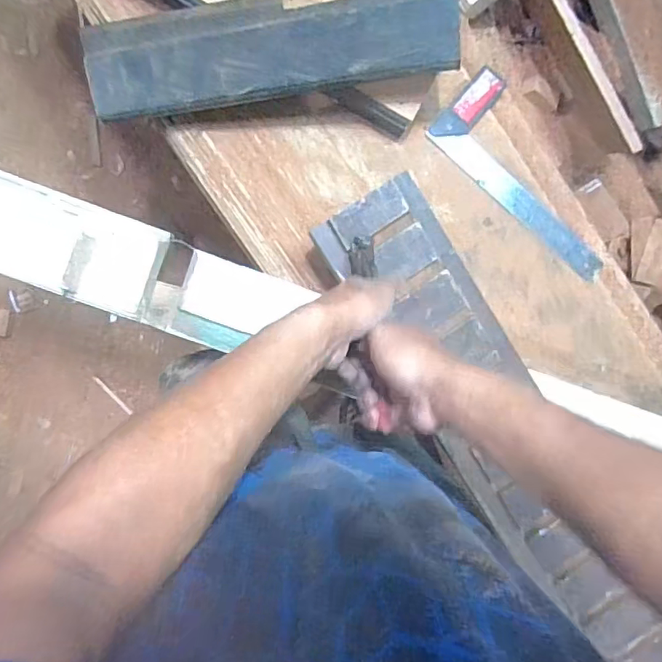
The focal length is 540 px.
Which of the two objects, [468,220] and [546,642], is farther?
[468,220]

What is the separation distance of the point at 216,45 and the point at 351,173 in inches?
8.96

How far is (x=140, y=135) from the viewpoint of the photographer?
1224mm

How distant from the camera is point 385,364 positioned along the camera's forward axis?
425 mm

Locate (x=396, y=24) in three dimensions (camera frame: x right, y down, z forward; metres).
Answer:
(0.071, -0.334, 0.573)

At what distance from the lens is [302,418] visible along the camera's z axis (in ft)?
1.64

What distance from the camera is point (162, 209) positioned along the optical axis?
4.145ft

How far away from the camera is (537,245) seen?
74.3cm

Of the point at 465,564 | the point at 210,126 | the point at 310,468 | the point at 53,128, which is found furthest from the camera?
the point at 53,128

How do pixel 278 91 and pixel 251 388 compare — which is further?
pixel 278 91

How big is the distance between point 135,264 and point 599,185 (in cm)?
74.1

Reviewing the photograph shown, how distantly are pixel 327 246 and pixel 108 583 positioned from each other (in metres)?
0.43

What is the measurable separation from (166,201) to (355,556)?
3.724ft

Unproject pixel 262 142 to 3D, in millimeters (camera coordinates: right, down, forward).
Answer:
(-92, -250, 697)

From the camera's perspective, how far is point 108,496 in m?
0.28

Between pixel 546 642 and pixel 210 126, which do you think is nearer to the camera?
pixel 546 642

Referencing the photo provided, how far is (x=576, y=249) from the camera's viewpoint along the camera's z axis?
75.7 centimetres

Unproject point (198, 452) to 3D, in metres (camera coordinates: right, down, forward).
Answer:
(-0.079, 0.072, 0.318)

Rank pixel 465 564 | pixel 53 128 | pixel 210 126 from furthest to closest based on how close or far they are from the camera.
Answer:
pixel 53 128, pixel 210 126, pixel 465 564

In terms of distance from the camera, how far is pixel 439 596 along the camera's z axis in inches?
10.20

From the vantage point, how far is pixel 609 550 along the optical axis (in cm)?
31.6

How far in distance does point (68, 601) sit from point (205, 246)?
1.11 meters

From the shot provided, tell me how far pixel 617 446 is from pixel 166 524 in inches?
10.42
